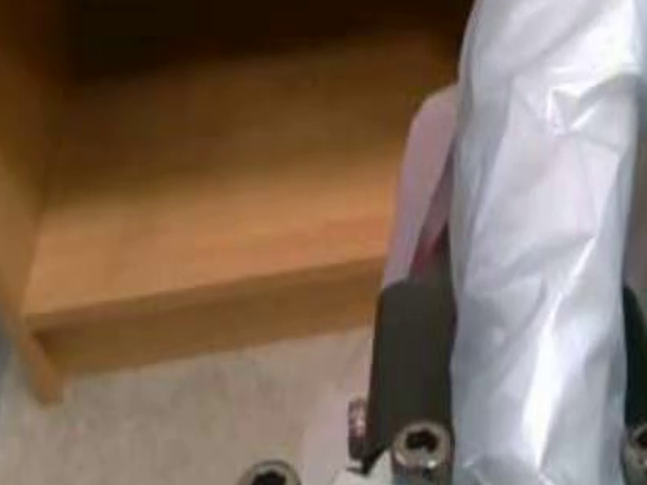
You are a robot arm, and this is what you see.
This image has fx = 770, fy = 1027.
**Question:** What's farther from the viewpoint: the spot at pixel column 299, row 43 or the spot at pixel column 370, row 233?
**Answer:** the spot at pixel column 299, row 43

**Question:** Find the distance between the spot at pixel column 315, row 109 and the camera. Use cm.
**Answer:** 61.0 centimetres

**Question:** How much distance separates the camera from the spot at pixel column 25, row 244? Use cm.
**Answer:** 54.6 centimetres

